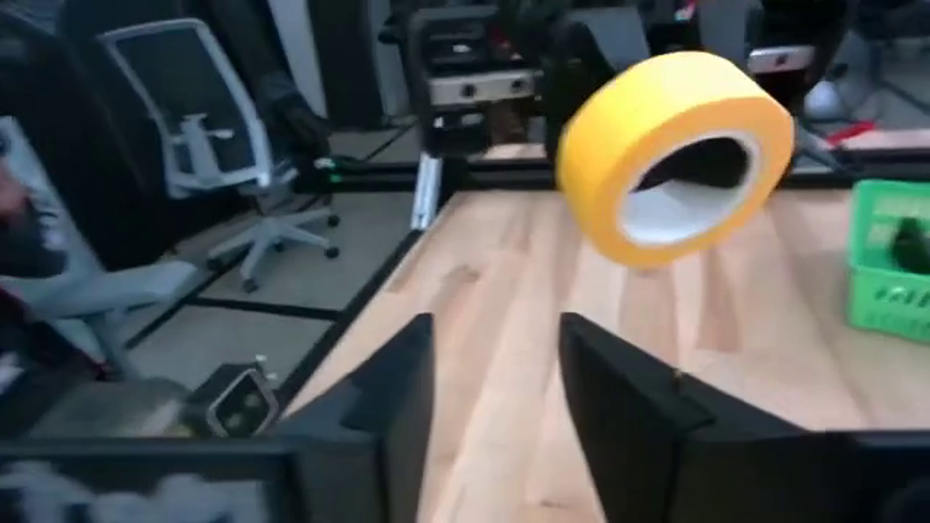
Seen from the wrist camera, the tape roll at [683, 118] is offset from the fingertips by 2 inches right.
Distance from the fingertips to the green basket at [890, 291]: 13 inches.
Depth-wise, along the approach, the tape roll lies in front of the fingers by 1 inch.
